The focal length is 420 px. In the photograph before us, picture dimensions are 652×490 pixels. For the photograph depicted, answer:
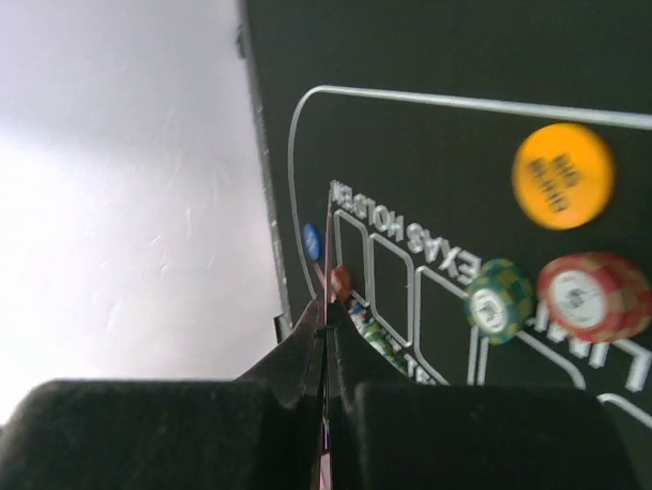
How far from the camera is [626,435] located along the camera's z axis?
0.637 feet

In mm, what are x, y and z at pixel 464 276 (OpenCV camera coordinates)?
(94, 21, 283)

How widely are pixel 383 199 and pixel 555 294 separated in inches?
7.37

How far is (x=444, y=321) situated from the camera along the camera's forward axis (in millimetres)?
318

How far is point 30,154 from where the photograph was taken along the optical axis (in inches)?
25.59

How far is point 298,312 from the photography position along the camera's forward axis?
0.75 metres

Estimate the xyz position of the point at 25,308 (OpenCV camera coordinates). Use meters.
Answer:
(-0.527, 0.111, 0.732)

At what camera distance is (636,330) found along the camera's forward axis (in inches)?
6.77

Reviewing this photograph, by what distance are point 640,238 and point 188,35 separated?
69.8 centimetres

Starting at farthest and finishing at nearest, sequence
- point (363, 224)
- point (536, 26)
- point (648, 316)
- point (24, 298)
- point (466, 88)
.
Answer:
point (24, 298) → point (363, 224) → point (466, 88) → point (536, 26) → point (648, 316)

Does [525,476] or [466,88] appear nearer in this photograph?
[525,476]

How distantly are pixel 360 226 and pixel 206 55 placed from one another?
18.25 inches

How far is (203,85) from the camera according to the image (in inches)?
27.95

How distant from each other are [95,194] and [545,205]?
710 mm

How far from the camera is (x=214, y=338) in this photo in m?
0.91

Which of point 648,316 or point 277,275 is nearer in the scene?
point 648,316

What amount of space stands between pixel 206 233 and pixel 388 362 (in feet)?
2.51

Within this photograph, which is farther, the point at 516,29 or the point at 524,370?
the point at 524,370

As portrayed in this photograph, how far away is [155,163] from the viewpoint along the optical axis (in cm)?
72.7

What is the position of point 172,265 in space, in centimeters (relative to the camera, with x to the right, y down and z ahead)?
(-29.4, 3.9, 80.9)

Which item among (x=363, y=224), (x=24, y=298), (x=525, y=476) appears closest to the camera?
(x=525, y=476)

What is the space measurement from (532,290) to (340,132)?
24.8 cm

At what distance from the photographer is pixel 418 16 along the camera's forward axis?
0.26 meters
